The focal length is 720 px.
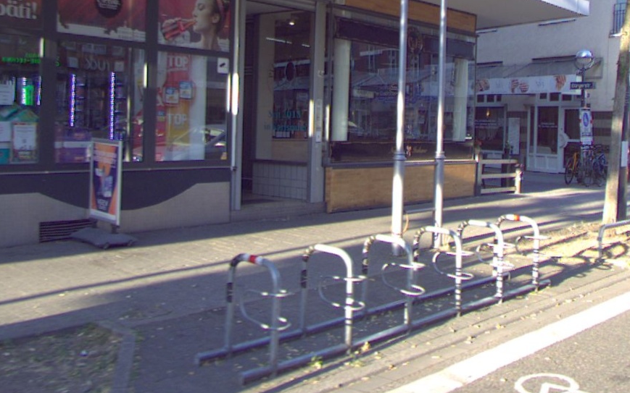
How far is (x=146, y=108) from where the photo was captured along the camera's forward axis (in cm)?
896

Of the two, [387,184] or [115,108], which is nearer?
[115,108]

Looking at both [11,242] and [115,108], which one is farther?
[115,108]

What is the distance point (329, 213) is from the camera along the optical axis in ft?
37.1

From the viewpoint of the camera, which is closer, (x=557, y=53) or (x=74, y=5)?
(x=74, y=5)

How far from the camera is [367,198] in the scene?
12.3 m

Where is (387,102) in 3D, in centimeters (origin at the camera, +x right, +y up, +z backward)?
(312, 393, -3114)

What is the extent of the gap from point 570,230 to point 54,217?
292 inches

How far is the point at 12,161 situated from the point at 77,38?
5.12 feet

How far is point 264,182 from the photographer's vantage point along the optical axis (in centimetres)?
1242

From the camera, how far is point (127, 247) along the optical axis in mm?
7942

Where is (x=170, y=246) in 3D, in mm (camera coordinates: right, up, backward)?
(-1653, -540, -8207)

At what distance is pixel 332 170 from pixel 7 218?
5.28 metres

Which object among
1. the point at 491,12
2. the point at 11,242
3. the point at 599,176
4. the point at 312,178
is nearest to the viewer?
the point at 11,242

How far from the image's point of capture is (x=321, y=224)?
10.2 metres

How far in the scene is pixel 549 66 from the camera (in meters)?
22.9

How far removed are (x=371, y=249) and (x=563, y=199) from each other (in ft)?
26.4

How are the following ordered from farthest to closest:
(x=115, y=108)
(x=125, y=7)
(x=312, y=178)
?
(x=312, y=178) > (x=115, y=108) > (x=125, y=7)

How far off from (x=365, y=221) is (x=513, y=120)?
16.0 metres

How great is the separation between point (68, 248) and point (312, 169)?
4.52 m

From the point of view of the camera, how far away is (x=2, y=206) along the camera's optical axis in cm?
770

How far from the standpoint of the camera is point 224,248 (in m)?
8.11

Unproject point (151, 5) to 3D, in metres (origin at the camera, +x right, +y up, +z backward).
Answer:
(-2.06, 2.32, -8.84)
